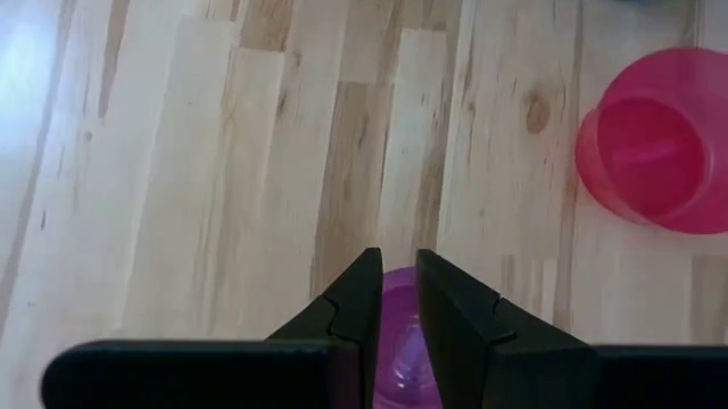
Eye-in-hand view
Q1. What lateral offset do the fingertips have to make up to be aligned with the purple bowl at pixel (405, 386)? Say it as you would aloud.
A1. right by seventeen millimetres

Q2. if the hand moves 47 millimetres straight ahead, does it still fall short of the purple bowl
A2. yes

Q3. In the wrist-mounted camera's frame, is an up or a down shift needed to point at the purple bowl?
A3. down

